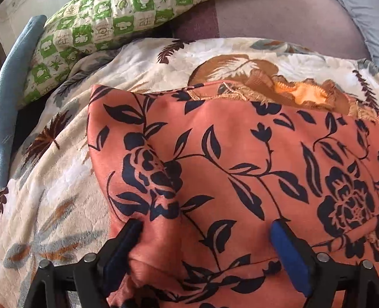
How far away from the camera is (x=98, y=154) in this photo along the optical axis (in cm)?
12.5

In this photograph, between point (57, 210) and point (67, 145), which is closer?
point (57, 210)

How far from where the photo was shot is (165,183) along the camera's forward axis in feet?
0.357

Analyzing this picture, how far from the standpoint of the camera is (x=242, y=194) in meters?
0.118

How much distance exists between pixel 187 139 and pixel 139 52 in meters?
0.243

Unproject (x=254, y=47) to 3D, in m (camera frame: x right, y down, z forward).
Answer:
(0.123, -0.217, 0.291)

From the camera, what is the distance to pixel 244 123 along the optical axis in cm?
15.2

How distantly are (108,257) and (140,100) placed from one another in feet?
0.476

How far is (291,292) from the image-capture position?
7.4cm

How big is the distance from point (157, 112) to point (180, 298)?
15.8cm

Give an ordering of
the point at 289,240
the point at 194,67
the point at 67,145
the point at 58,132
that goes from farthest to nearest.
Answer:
the point at 194,67, the point at 58,132, the point at 67,145, the point at 289,240

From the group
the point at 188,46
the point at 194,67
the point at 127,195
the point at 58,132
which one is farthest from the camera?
the point at 188,46

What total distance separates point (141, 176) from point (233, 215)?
66 millimetres

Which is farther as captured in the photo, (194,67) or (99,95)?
(194,67)

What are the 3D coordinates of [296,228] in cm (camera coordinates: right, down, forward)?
(7.1, 4.9, 9.6)

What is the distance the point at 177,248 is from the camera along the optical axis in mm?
91

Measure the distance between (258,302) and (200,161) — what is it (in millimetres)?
112

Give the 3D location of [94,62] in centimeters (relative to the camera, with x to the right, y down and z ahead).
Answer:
(-19.1, -18.6, 28.5)

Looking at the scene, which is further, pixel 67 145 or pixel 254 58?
pixel 254 58

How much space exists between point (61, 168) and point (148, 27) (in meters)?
0.290

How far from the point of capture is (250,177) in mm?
126

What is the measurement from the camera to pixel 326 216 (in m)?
0.095

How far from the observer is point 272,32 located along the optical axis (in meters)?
0.312
